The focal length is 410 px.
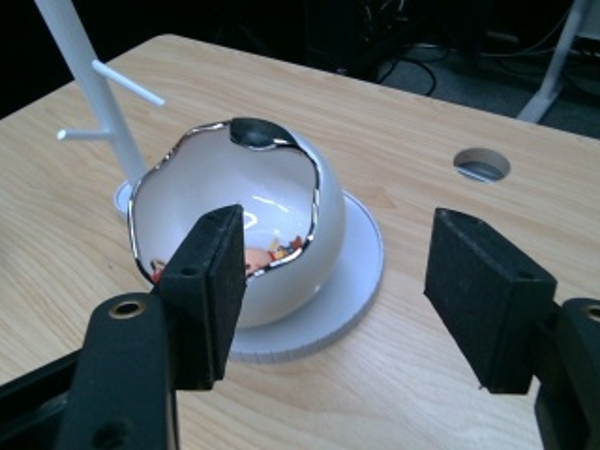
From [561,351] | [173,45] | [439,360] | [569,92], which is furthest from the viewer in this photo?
[569,92]

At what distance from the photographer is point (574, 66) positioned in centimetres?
160.1

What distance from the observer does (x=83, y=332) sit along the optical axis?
29.7 centimetres

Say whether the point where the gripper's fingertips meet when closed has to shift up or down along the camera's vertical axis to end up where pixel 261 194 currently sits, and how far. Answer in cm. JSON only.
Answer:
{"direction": "up", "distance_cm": 3.1}

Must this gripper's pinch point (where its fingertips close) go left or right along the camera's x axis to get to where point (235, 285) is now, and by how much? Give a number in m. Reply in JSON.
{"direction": "left", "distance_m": 0.025}

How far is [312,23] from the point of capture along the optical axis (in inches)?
58.43

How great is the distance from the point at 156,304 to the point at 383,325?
226 mm

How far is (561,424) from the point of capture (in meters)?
0.07

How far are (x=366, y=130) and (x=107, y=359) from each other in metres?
0.40

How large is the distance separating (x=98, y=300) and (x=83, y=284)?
25 mm

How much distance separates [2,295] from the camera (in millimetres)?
329

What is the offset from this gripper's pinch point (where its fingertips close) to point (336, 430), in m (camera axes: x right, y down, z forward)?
(0.012, 0.110, 0.122)

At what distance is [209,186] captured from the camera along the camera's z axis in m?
0.30

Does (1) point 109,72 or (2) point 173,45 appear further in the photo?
(2) point 173,45

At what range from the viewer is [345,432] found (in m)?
0.23

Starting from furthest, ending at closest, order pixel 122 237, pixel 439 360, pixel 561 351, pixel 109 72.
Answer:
pixel 122 237
pixel 109 72
pixel 439 360
pixel 561 351

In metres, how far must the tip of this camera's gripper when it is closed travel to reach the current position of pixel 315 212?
0.10

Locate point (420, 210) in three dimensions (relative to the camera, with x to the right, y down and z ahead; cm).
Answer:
(10.2, -1.2, 34.2)

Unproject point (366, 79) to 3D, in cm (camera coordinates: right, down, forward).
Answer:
(26.7, -58.2, 162.6)

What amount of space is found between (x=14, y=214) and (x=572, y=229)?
498 mm

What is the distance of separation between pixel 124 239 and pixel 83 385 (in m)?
0.33

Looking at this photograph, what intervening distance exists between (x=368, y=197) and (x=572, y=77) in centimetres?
164.2

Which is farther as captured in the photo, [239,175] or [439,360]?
[239,175]

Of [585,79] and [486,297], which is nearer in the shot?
[486,297]

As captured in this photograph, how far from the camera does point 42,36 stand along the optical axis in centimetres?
84.9

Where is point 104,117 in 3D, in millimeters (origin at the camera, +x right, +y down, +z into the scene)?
(-148, -82, 307)

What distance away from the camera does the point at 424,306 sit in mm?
282
